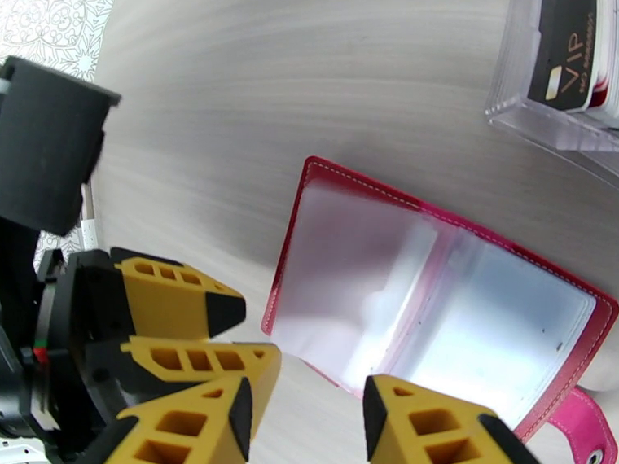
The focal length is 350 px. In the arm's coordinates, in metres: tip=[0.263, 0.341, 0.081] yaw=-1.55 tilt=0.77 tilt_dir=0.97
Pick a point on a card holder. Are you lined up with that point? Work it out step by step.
Card holder: at (445, 312)
Spot straight below the gripper: (408, 327)
Error right in the picture: about 0.016 m
Error up in the picture: about 0.010 m
Picture right, in the arm's axes = (cos(yaw), sin(yaw)) = (cos(-1.55), sin(-1.55)) = (0.021, -1.000)
Picture up, in the arm's axes = (-sin(yaw), cos(yaw)) = (1.000, 0.021)
Move = error right * picture right + error up * picture up = 0.016 * (0.021, -1.000) + 0.010 * (1.000, 0.021) = (0.010, -0.016) m
New position = tip + move = (0.263, 0.341) + (0.010, -0.016) = (0.273, 0.325) m
Distance to move = sqrt(0.010^2 + (-0.016)^2) = 0.019 m
Lined up (within 0.02 m)? 0.019 < 0.02, so yes
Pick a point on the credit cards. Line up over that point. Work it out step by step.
Credit cards: at (572, 44)
Spot straight below the gripper: (408, 327)
Error right in the picture: about 0.069 m
Error up in the picture: about 0.101 m
Picture right, in the arm's axes = (cos(yaw), sin(yaw)) = (cos(-1.55), sin(-1.55)) = (0.021, -1.000)
Picture up, in the arm's axes = (-sin(yaw), cos(yaw)) = (1.000, 0.021)
Move = error right * picture right + error up * picture up = 0.069 * (0.021, -1.000) + 0.101 * (1.000, 0.021) = (0.102, -0.067) m
New position = tip + move = (0.263, 0.341) + (0.102, -0.067) = (0.365, 0.274) m
Distance to move = sqrt(0.102^2 + (-0.067)^2) = 0.122 m
Lined up already (within 0.02 m)? 0.122 >= 0.02, so no
